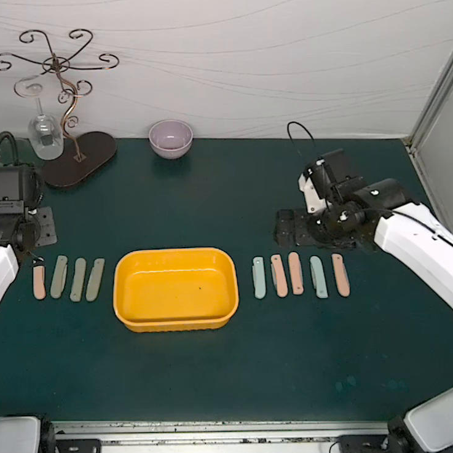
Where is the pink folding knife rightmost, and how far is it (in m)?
(297, 277), 0.973 m
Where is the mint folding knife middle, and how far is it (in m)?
(319, 283), 0.965 m
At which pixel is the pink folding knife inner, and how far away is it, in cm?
(280, 278), 96.9 cm
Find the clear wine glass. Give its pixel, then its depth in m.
(47, 139), 0.946 m
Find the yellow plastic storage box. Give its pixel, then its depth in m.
(157, 289), 0.960 m
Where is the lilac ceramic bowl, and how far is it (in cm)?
(170, 139), 120.5 cm
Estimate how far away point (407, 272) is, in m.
0.560
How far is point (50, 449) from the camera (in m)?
0.672
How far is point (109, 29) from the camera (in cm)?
101.5
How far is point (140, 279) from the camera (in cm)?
96.9
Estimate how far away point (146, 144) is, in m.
1.180
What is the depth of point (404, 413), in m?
0.668
